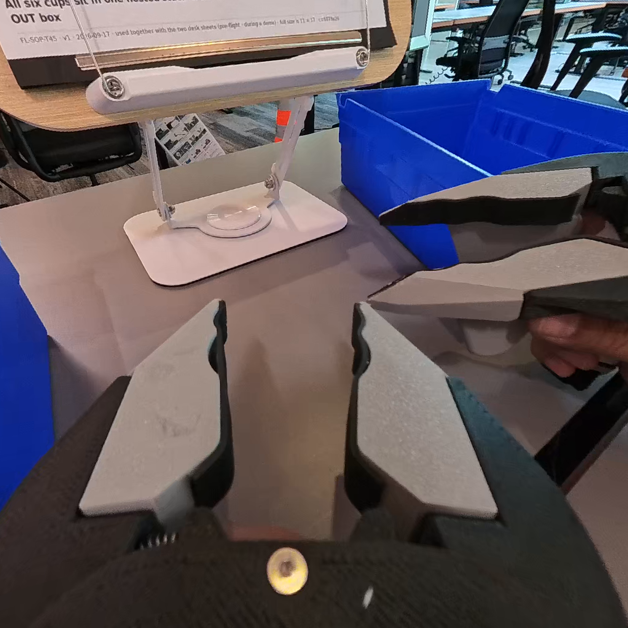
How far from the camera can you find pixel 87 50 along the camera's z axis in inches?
8.23

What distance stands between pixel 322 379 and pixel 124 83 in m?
0.222

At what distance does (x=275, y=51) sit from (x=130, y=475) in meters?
0.301

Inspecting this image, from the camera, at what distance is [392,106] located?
451 millimetres

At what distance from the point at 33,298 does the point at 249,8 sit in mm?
291

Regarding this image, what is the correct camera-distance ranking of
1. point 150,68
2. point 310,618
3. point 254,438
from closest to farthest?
point 310,618 < point 254,438 < point 150,68

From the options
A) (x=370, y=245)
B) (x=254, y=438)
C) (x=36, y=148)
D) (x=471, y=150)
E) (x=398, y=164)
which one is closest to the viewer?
(x=254, y=438)

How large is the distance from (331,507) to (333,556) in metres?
0.137

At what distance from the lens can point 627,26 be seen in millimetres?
4798

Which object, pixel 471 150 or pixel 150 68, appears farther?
pixel 471 150

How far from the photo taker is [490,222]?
0.197 m

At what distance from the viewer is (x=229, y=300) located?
0.967 feet

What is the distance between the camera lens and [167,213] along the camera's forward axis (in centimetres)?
36.5

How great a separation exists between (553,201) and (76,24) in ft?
0.931

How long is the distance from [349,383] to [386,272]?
137mm

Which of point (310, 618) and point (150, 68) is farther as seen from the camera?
point (150, 68)

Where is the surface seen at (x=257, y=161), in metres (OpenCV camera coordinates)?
(-0.092, -0.240, 0.553)

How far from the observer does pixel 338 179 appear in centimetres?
49.6

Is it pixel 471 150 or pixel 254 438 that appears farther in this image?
pixel 471 150

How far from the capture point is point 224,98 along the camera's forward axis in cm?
25.4

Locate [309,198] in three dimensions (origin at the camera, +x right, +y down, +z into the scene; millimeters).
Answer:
(-6, -145, 444)

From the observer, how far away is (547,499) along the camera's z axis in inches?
2.53

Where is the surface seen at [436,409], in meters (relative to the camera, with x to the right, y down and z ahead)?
(0.029, 0.024, 0.083)
